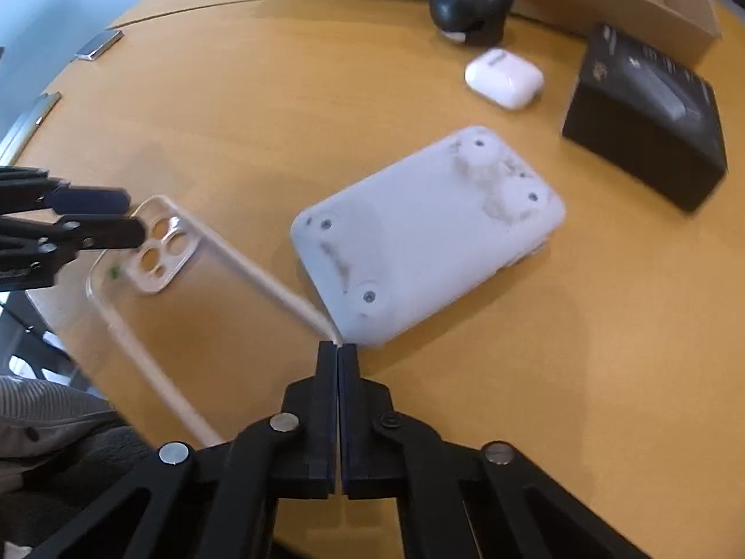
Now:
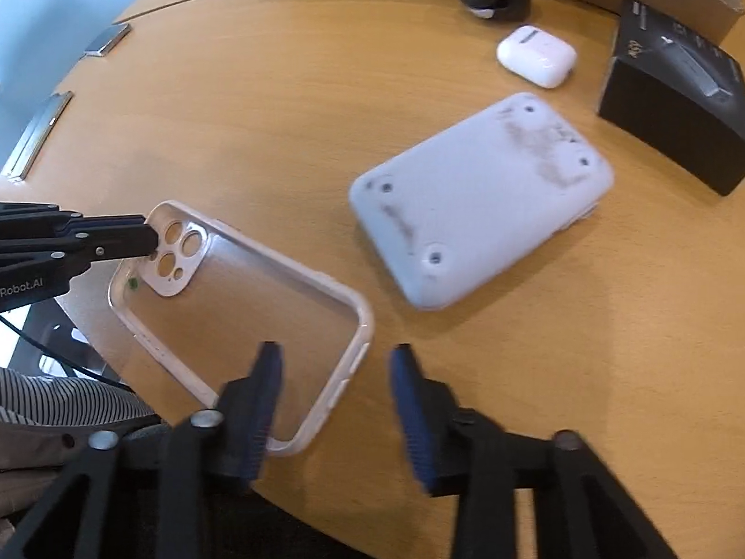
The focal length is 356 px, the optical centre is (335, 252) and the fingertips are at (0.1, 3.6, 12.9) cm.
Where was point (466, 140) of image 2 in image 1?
[412, 175]
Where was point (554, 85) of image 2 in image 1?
[519, 107]
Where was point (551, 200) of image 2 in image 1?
[496, 237]
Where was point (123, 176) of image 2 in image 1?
[105, 179]
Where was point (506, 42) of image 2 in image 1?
[474, 65]
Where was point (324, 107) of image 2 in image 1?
[299, 125]
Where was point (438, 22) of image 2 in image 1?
[413, 44]
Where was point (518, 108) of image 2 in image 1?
[467, 143]
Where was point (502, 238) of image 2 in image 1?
[441, 277]
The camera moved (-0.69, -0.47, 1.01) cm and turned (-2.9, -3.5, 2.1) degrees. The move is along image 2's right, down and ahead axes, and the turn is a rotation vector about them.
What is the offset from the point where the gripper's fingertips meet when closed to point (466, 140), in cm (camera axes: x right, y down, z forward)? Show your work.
In image 1: (412, 175)
Lens distortion: too large to triangulate
Depth ≈ 13.3 cm
Right of the camera ≈ 5.3 cm
Down from the camera ≈ -4.6 cm
Offset = (right, down, depth) - fingertips = (5.3, -4.6, 13.3) - (0.1, 3.6, 12.9) = (5.2, -8.2, 0.4) cm
Between the fingers? no
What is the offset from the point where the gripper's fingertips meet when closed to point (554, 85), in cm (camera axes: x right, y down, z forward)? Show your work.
In image 1: (519, 107)
Lens distortion: too large to triangulate
Depth ≈ 15.6 cm
Right of the camera ≈ 12.3 cm
Down from the camera ≈ -9.4 cm
Offset = (right, down, depth) - fingertips = (12.3, -9.4, 15.6) - (0.1, 3.6, 12.9) = (12.2, -13.0, 2.7) cm
Between the fingers? no
